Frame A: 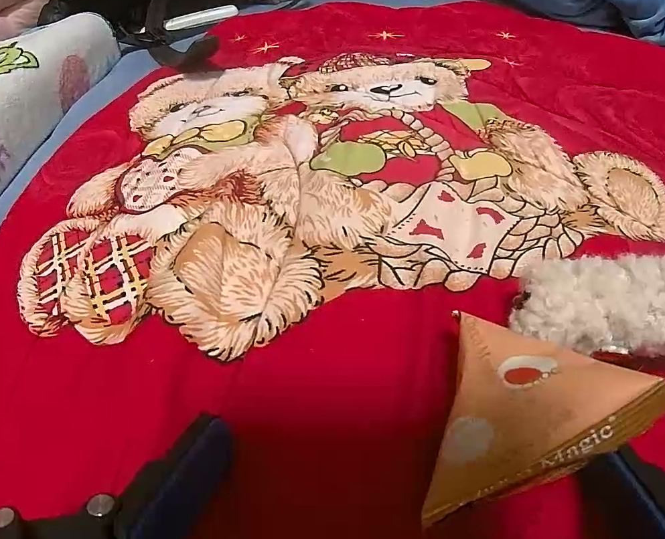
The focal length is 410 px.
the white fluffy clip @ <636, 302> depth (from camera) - 91 millimeters
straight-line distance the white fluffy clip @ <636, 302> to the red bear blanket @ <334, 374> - 89 millimeters
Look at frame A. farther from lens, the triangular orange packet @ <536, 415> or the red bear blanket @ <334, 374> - The red bear blanket
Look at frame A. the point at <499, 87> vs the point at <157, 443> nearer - The point at <157, 443>
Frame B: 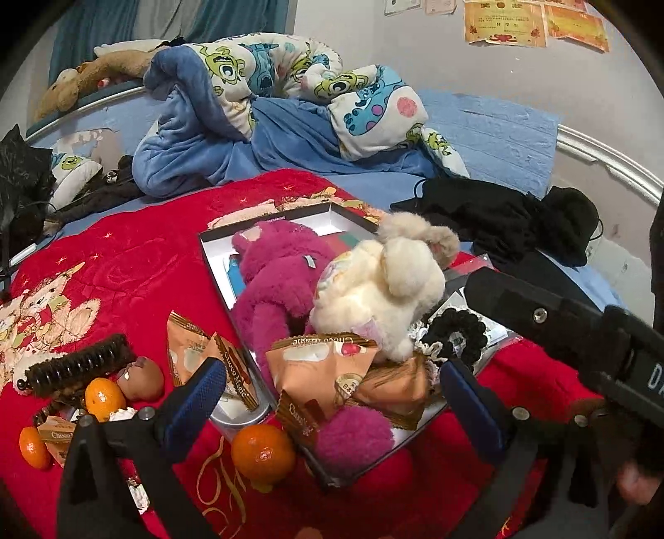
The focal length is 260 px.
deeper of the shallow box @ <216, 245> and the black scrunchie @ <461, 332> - The shallow box
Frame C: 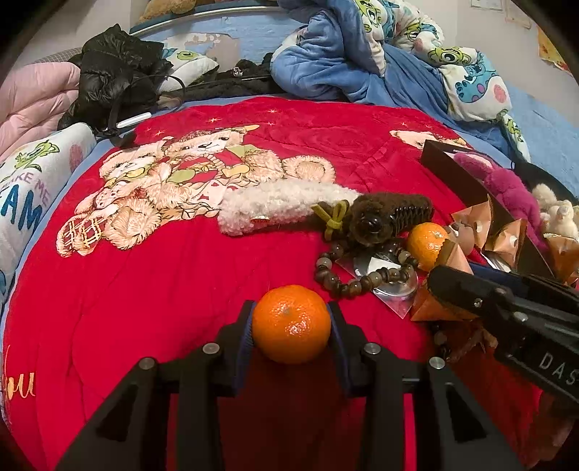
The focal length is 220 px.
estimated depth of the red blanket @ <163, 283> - 131 millimeters
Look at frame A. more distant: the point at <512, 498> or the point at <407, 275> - The point at <407, 275>
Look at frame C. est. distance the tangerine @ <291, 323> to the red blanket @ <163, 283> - 95 millimeters
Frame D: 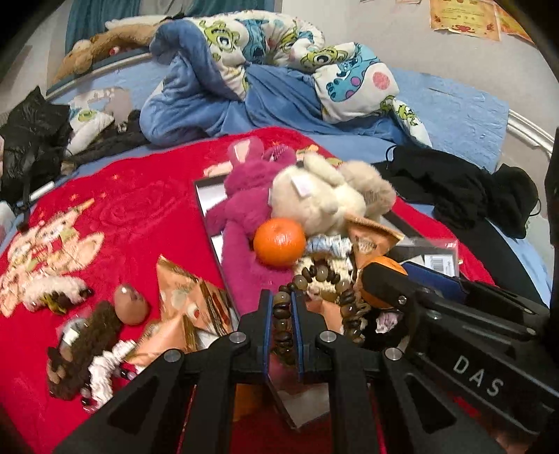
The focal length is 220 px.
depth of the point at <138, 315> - 150 millimeters
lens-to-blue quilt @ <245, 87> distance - 645 millimeters
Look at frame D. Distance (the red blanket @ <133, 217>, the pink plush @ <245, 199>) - 221 millimeters
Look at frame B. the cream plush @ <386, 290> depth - 126 millimeters
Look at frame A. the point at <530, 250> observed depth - 145 millimeters
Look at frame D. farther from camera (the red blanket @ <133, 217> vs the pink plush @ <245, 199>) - The red blanket
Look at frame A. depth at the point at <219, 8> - 579 millimeters
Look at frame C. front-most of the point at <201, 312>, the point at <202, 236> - The point at <201, 312>
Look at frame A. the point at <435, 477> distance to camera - 80 millimeters
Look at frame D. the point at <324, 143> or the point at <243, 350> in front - The point at <243, 350>
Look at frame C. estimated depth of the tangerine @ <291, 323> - 91 millimeters
